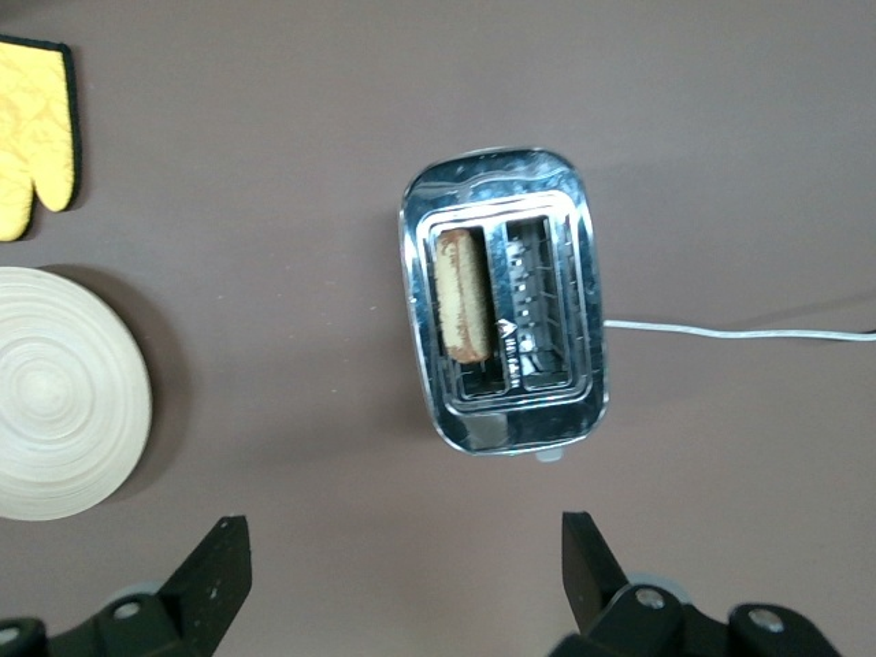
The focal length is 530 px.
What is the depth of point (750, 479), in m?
0.621
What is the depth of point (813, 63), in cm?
55.6
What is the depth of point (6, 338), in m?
0.625
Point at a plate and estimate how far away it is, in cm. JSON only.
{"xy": [74, 379], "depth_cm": 62.5}
